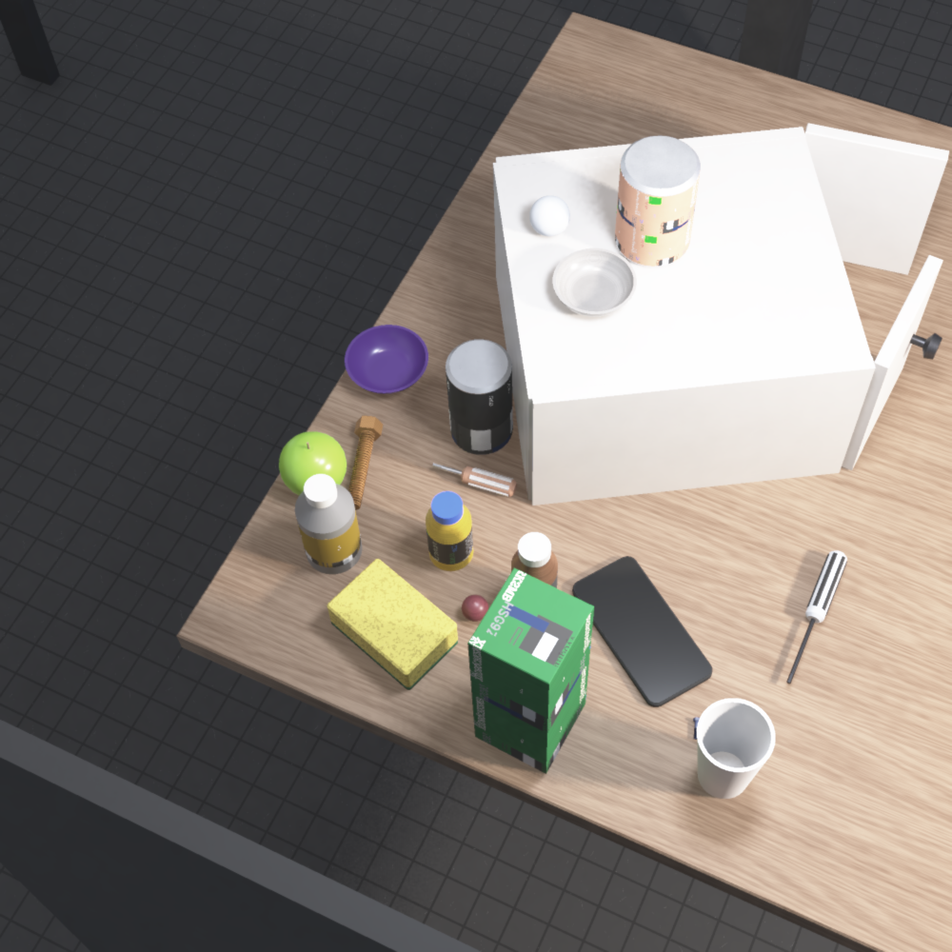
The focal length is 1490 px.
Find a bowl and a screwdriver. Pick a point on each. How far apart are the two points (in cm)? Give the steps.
Bowl: at (386, 359), depth ≈ 162.7 cm
Screwdriver: at (822, 598), depth ≈ 144.6 cm
Gap in the image plane ≈ 49.8 cm
Depth gap = 162.7 − 144.6 = 18.1 cm
Straight-line distance = √(gap in the image plane² + depth gap²) = √(49.8² + 18.1²) = 53.0 cm
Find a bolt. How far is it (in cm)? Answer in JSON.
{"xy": [366, 437], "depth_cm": 155.7}
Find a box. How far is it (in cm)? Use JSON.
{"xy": [530, 669], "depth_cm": 120.9}
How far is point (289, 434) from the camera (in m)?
2.682
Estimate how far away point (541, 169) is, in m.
1.521
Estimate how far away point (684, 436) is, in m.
1.448
